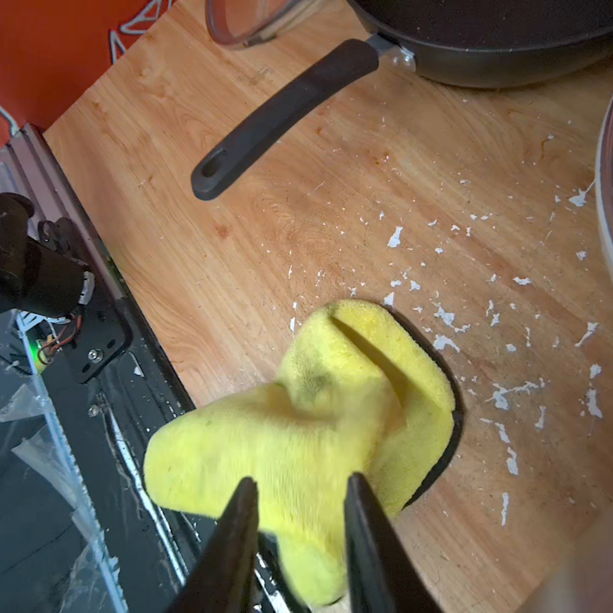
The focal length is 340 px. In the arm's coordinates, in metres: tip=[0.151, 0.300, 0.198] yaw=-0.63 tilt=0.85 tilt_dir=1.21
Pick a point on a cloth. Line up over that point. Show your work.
Cloth: at (353, 409)
Going straight down, the gripper lands at: (360, 462)
Error right in the picture ≈ -0.007 m
Error up in the picture ≈ 0.028 m
Picture right, in the arm's axes = (cos(yaw), sin(yaw)) = (cos(-0.63), sin(-0.63)) = (0.808, -0.589)
Picture up, in the arm's axes = (-sin(yaw), cos(yaw)) = (0.589, 0.808)
Move = error right × picture right + error up × picture up = -0.007 × (0.808, -0.589) + 0.028 × (0.589, 0.808) = (0.011, 0.027) m
New position = tip + move = (0.151, 0.300) + (0.011, 0.027) = (0.162, 0.327) m
Distance to move = √(0.011² + 0.027²) = 0.029 m
Already lined up (within 0.02 m)? 0.029 ≥ 0.02, so no
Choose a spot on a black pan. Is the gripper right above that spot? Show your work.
Black pan: at (452, 56)
Going straight down, the gripper lands at: (360, 462)
Error right in the picture ≈ 0.079 m
Error up in the picture ≈ 0.255 m
Picture right, in the arm's axes = (cos(yaw), sin(yaw)) = (cos(-0.63), sin(-0.63)) = (0.808, -0.589)
Picture up, in the arm's axes = (-sin(yaw), cos(yaw)) = (0.589, 0.808)
Move = error right × picture right + error up × picture up = 0.079 × (0.808, -0.589) + 0.255 × (0.589, 0.808) = (0.214, 0.160) m
New position = tip + move = (0.151, 0.300) + (0.214, 0.160) = (0.365, 0.460) m
Distance to move = √(0.214² + 0.160²) = 0.267 m
Lined up (within 0.02 m)? 0.267 ≥ 0.02, so no
